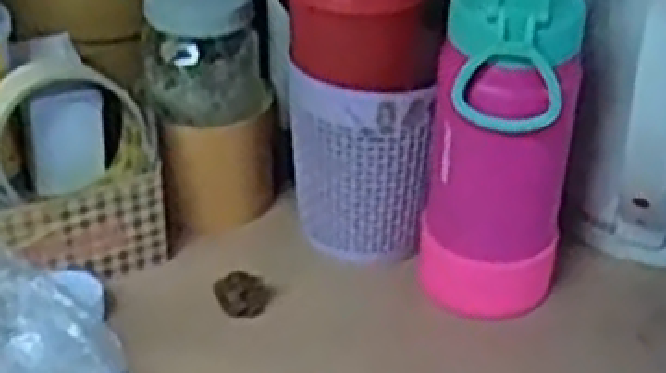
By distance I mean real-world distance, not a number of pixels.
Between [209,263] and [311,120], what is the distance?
0.106m

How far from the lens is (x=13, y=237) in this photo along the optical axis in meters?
0.636

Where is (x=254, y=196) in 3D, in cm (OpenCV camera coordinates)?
(-4.7, 0.6, 72.2)

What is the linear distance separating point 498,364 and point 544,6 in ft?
0.659

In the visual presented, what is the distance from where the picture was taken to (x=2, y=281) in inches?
24.06

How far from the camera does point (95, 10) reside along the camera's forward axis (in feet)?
2.378

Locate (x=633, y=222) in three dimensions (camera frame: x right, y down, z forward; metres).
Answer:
(0.176, 0.021, 0.684)

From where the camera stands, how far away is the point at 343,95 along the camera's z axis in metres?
0.638

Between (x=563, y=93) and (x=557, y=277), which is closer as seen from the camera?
(x=563, y=93)

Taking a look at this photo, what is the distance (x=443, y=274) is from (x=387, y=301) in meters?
0.035

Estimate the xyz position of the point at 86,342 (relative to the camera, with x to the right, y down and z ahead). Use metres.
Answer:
(-0.122, 0.078, 0.602)

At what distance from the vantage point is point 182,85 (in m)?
0.681

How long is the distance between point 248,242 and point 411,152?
12.1 cm

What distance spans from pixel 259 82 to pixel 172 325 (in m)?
0.153

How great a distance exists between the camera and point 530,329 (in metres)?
0.664

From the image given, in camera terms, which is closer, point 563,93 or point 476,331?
point 563,93

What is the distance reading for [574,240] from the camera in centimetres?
72.0

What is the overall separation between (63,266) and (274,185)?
5.44 inches

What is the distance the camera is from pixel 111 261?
677mm

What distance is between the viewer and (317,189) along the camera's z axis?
69.0 centimetres
